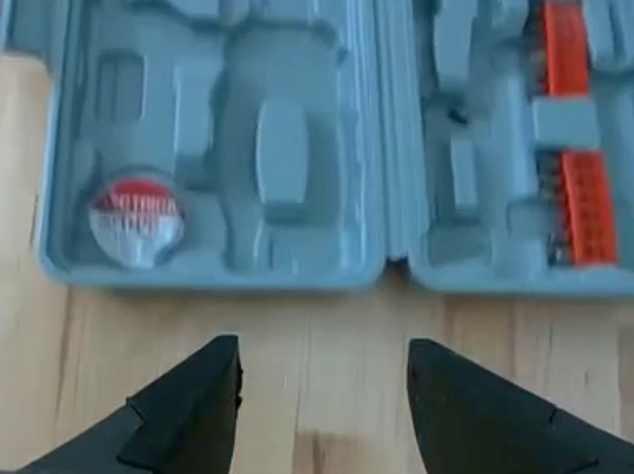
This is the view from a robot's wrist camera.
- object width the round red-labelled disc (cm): 3.4
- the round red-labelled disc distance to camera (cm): 20.8
